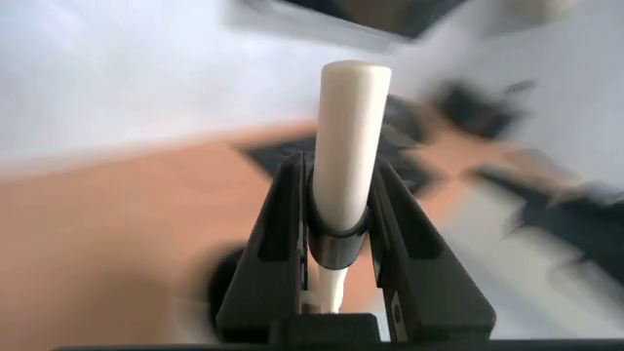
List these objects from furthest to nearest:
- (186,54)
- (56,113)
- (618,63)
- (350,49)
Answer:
(618,63)
(350,49)
(186,54)
(56,113)

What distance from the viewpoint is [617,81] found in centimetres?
144.3

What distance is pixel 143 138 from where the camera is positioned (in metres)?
0.721

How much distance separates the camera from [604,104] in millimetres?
1490

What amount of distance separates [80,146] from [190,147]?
23.3cm

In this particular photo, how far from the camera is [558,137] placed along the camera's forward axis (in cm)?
166.2

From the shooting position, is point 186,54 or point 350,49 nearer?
point 186,54

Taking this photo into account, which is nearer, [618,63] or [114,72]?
[114,72]

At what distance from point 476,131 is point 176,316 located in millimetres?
1689

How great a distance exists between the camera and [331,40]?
98.4 centimetres

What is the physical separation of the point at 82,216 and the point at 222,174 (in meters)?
0.298

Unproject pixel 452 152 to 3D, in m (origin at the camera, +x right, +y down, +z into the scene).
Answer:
(0.607, -0.109, 1.343)

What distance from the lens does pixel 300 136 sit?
3.529ft

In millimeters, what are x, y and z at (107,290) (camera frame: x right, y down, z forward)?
(-291, 162, 457)

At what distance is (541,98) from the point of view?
1648 millimetres

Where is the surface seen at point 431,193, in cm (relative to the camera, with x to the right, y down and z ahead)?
(38.7, 4.9, 101.0)

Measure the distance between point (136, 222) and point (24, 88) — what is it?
0.883ft

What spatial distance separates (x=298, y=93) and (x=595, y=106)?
4.885ft

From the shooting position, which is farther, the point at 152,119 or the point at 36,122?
the point at 152,119

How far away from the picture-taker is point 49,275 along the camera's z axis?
44.3 cm

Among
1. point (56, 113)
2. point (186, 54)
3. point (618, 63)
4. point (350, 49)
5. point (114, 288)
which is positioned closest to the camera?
point (114, 288)

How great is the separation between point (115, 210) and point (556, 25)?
197.9 cm

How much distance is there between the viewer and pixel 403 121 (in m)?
1.241
